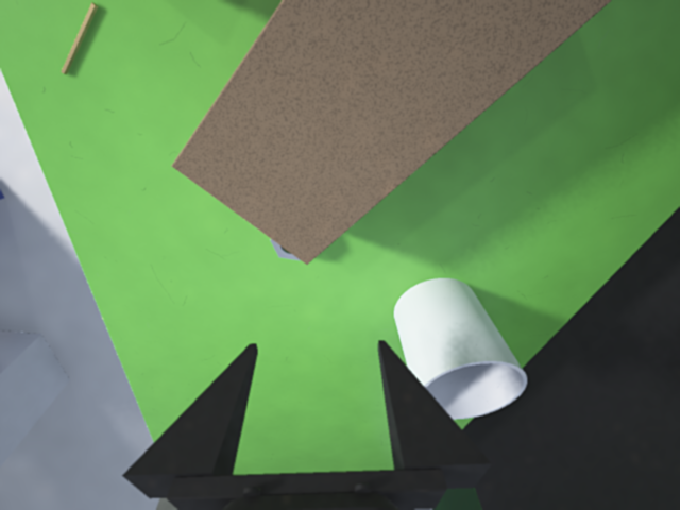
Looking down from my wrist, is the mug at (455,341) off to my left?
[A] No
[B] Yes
[A] No
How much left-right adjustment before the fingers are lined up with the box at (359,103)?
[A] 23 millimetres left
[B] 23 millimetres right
[B] 23 millimetres right
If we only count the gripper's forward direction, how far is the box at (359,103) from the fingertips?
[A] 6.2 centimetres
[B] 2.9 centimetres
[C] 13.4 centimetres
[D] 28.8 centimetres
[A] 6.2 centimetres
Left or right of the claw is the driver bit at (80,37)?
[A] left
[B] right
[A] left
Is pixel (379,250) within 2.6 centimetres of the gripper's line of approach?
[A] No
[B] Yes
[A] No
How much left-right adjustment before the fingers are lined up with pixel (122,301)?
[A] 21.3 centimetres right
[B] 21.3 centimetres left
[B] 21.3 centimetres left
